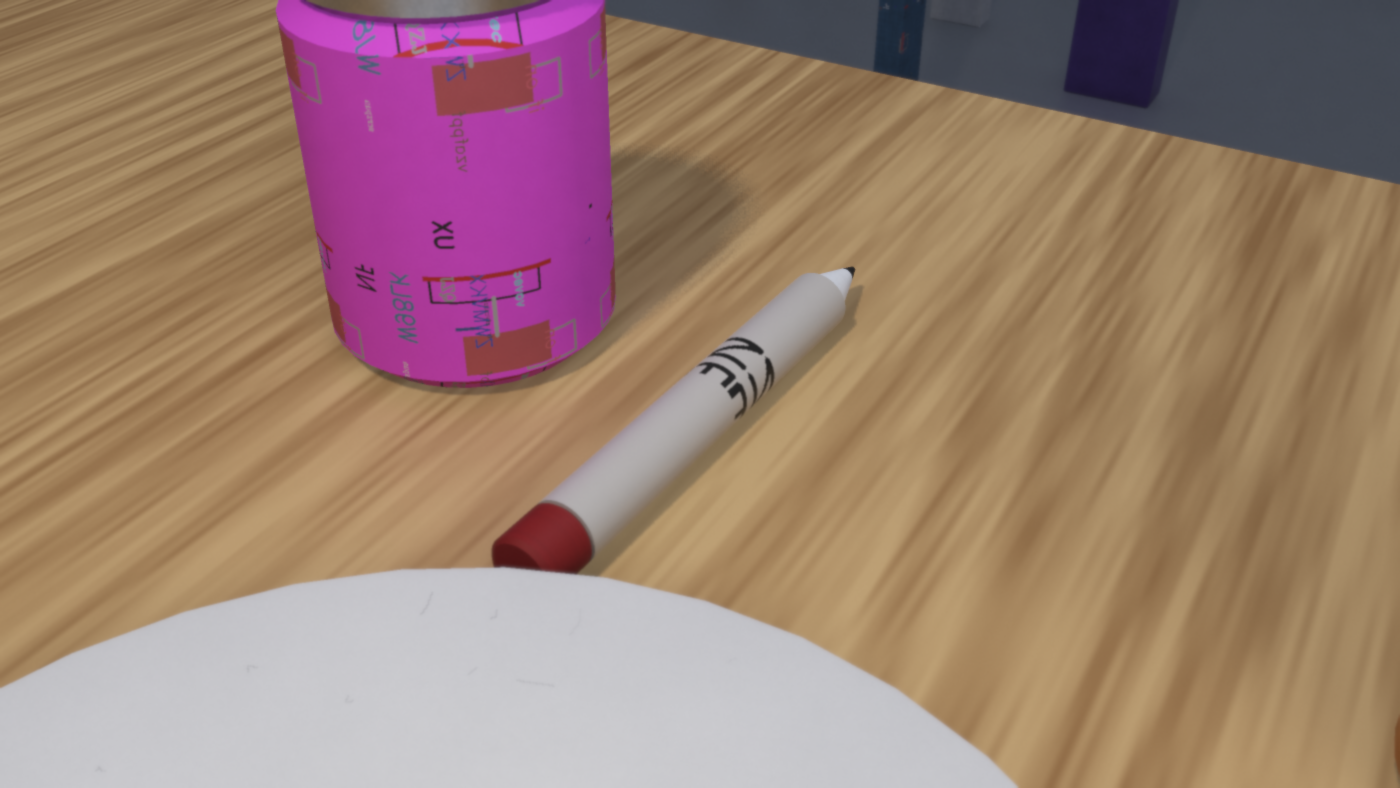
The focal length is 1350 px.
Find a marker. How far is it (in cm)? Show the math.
Location: (673, 431)
Edges: (658, 399), (703, 451)
Span in the image = √((703 - 658)² + (451 - 399)²) = 69 px
Physical span ≈ 1.5 cm
Distance from the camera = focal length · physical span / span in the image = 1350 · 1.5 / 69 = 29.3 cm
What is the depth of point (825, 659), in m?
0.23
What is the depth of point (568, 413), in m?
0.31
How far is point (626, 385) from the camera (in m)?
0.32
